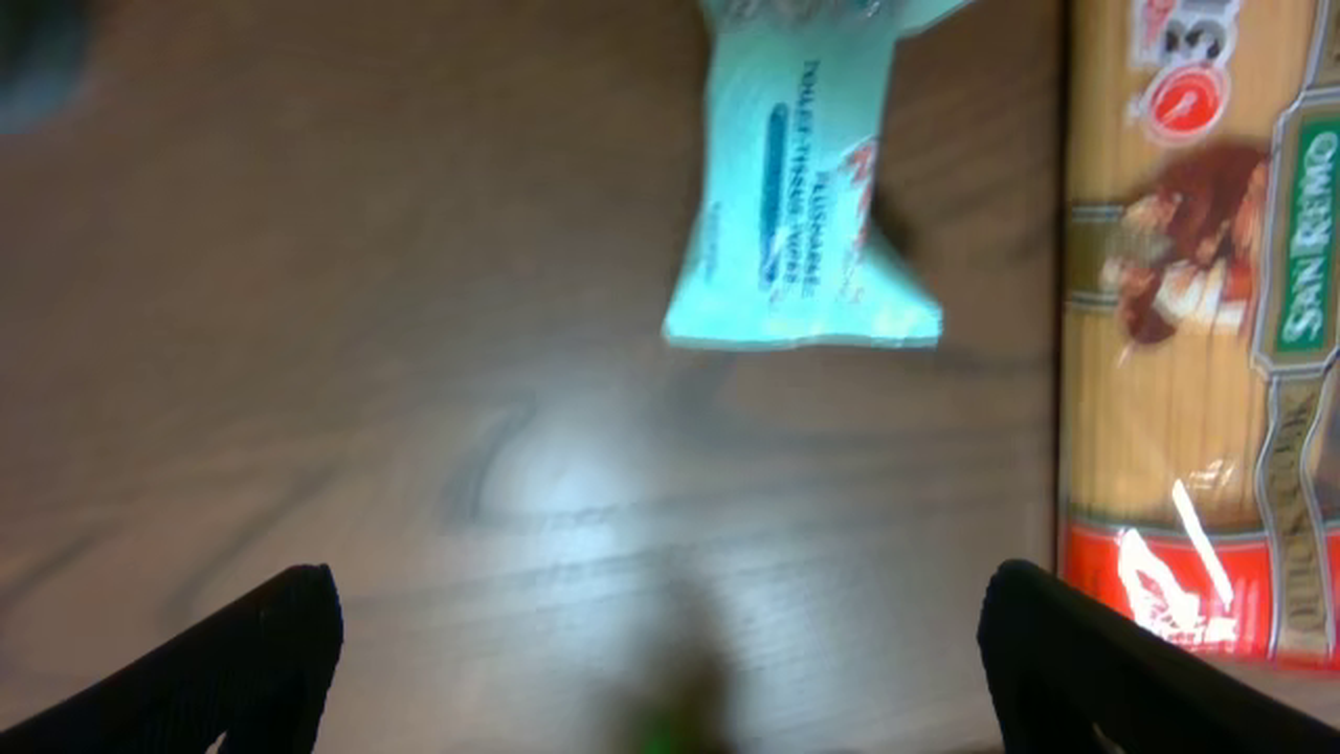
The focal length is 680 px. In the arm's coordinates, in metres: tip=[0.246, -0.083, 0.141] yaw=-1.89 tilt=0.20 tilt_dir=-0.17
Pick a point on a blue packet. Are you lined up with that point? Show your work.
Blue packet: pixel (798, 279)
Going straight down, the gripper lands at: (679, 369)
Offset right in the image: about 0.036 m
Offset up in the image: about 0.036 m
Image right, in the arm's axes = (cos(yaw), sin(yaw)) = (cos(-1.89), sin(-1.89)) = (-0.314, -0.949)
Image up, in the arm's axes = (-sin(yaw), cos(yaw)) = (0.949, -0.314)
Move = offset right * image right + offset up * image up = 0.036 * (-0.314, -0.949) + 0.036 * (0.949, -0.314) = (0.023, -0.045) m
Goal = tip + move = (0.246, -0.083) + (0.023, -0.045) = (0.269, -0.128) m
Distance to move = sqrt(0.023^2 + (-0.045)^2) = 0.051 m
Lined up (within 0.02 m)? 0.051 >= 0.02, so no
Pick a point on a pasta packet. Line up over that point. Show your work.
Pasta packet: pixel (1202, 181)
Going straight down, the gripper lands at: (679, 369)
Offset right in the image: about 0.147 m
Offset up in the image: about 0.065 m
Image right, in the arm's axes = (cos(yaw), sin(yaw)) = (cos(-1.89), sin(-1.89)) = (-0.314, -0.949)
Image up, in the arm's axes = (-sin(yaw), cos(yaw)) = (0.949, -0.314)
Move = offset right * image right + offset up * image up = 0.147 * (-0.314, -0.949) + 0.065 * (0.949, -0.314) = (0.016, -0.160) m
Goal = tip + move = (0.246, -0.083) + (0.016, -0.160) = (0.262, -0.243) m
Distance to move = sqrt(0.016^2 + (-0.160)^2) = 0.161 m
Lined up to begin with (within 0.02 m)? 0.161 >= 0.02, so no
